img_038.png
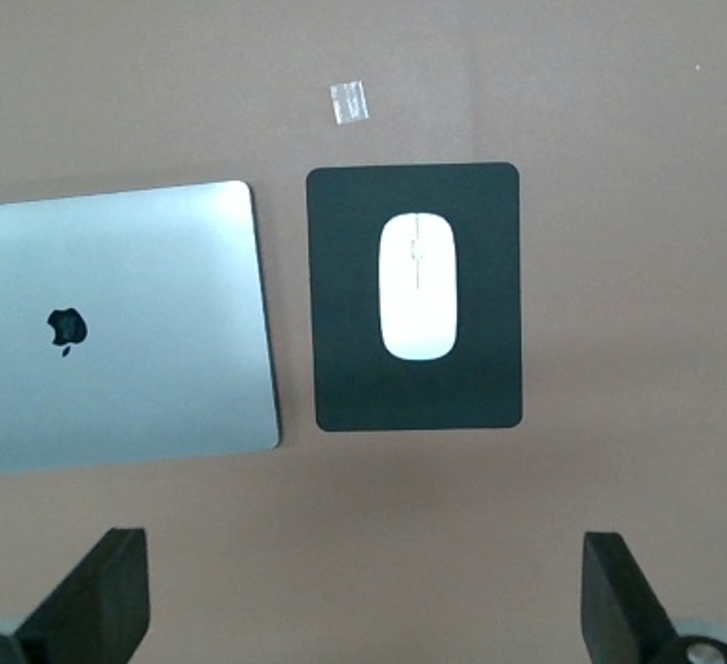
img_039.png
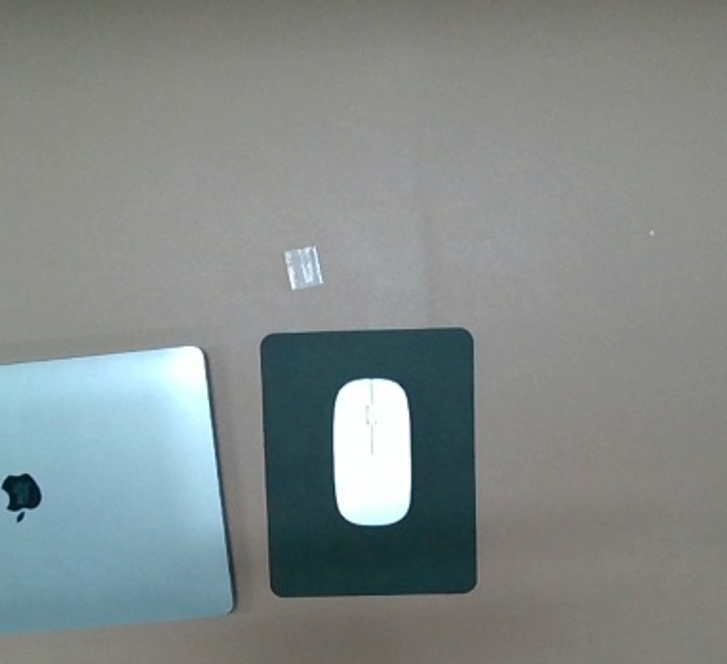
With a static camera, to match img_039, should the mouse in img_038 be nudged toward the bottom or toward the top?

Toward the bottom.

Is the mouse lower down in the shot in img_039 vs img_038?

Yes.

